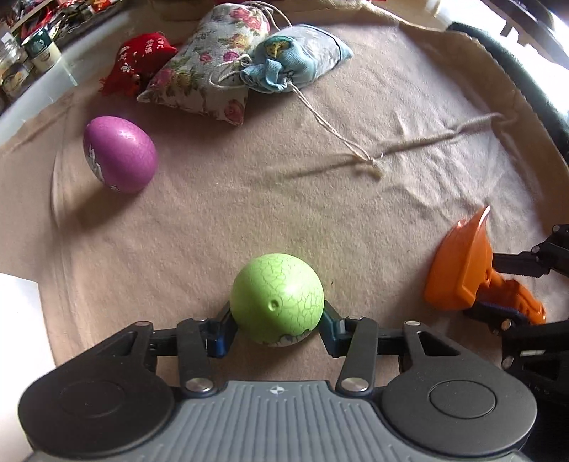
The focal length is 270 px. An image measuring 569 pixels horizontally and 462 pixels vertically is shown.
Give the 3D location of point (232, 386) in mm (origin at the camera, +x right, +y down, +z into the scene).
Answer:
(-12, 36, 61)

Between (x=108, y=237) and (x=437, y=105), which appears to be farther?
(x=437, y=105)

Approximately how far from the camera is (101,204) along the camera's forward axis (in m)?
0.183

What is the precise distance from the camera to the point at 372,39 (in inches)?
9.71

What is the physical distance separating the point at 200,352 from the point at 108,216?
0.162 m

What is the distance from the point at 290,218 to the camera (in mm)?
181

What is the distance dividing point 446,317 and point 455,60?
1.071 feet

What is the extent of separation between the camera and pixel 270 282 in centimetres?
10.1

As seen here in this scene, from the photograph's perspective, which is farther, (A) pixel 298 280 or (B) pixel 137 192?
(B) pixel 137 192

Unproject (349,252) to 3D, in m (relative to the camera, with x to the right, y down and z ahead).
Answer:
(0.048, 0.004, 0.174)

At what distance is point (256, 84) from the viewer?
0.173 meters

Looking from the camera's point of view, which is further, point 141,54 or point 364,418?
point 141,54

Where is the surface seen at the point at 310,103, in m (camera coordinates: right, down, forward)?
(0.029, -0.127, 0.210)

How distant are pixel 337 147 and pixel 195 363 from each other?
0.184 metres

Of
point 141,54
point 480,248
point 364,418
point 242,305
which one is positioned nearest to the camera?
point 364,418

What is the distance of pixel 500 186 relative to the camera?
0.630ft

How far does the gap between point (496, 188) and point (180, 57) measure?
1.049 feet

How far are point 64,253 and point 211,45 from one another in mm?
216

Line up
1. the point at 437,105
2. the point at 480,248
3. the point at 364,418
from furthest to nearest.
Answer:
the point at 437,105 → the point at 480,248 → the point at 364,418

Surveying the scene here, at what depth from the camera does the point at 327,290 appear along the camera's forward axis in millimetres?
168

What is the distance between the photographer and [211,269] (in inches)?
6.72

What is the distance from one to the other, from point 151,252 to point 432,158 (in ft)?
0.796

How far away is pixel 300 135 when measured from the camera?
0.199 metres
